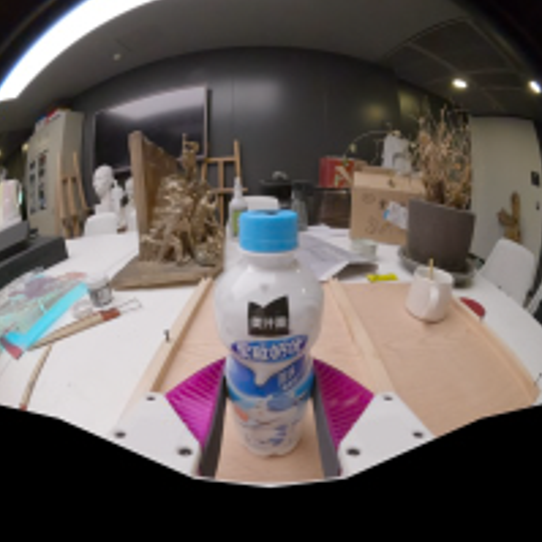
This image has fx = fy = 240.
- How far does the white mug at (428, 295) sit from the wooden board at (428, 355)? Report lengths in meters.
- Between the wooden board at (428, 355) and the white mug at (428, 295), the distance is 0.112 meters.
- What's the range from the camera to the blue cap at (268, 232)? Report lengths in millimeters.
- The blue cap at (268, 232) sits 102 millimeters from the camera.
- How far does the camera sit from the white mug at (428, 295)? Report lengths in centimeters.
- Measured from the camera, the white mug at (428, 295) is 34.6 centimeters away.
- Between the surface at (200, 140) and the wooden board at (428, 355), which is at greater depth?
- Looking at the surface at (200, 140) and the wooden board at (428, 355), the one further back is the surface at (200, 140).
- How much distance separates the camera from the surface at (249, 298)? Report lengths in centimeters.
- Looking through the camera, the surface at (249, 298) is about 9.9 centimeters away.
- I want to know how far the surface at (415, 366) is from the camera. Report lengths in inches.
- Measured from the camera, the surface at (415, 366) is 10.5 inches away.
